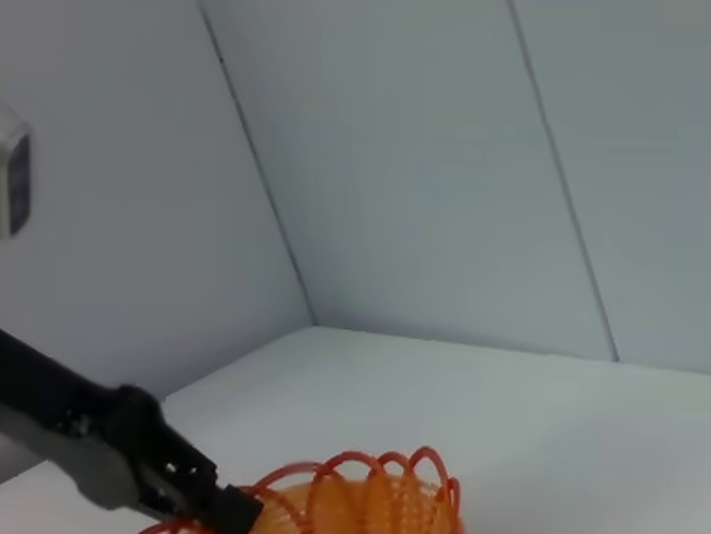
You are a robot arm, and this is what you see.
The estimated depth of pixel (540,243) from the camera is 72.0 centimetres.
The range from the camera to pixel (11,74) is 92.0 centimetres.
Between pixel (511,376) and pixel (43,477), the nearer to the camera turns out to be pixel (511,376).
